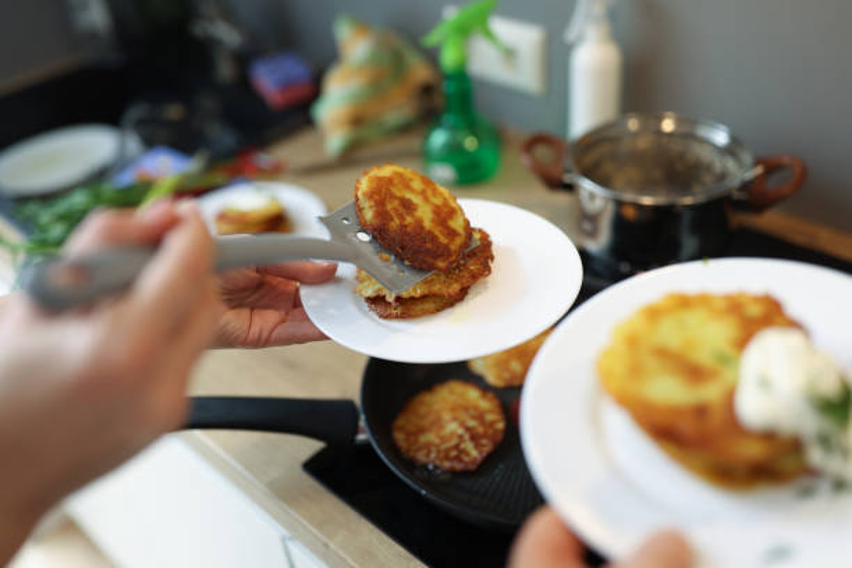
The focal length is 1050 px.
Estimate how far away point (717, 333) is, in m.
0.71
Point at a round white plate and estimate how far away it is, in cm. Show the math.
Pixel: (486, 305)
Endpoints: (330, 336), (578, 261)
Size in pixels = √((578 − 330)² + (336 − 261)²) = 259 px
Real size ≈ 21.1 cm
Distance from the camera = focal length × real size ÷ size in pixels = 1050 × 21.1 ÷ 259 = 85.5 cm
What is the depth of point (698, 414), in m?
0.67
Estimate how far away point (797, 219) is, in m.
1.18
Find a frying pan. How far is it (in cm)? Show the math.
Pixel: (379, 409)
Endpoints: (192, 398), (540, 496)
Size in pixels = √((540 − 192)² + (496 − 398)²) = 362 px
Real size ≈ 32.3 cm
Distance from the camera = focal length × real size ÷ size in pixels = 1050 × 32.3 ÷ 362 = 93.7 cm
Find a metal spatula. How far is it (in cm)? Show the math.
Pixel: (230, 255)
Endpoints: (21, 280), (428, 272)
Size in pixels = √((428 − 21)² + (280 − 272)²) = 407 px
Real size ≈ 27.8 cm
Distance from the camera = focal length × real size ÷ size in pixels = 1050 × 27.8 ÷ 407 = 71.7 cm
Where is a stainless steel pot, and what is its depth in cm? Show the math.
Pixel: (659, 185)
Endpoints: (528, 166), (798, 188)
Size in pixels = √((798 − 528)² + (188 − 166)²) = 271 px
Real size ≈ 28.2 cm
Distance from the camera = focal length × real size ÷ size in pixels = 1050 × 28.2 ÷ 271 = 109.3 cm
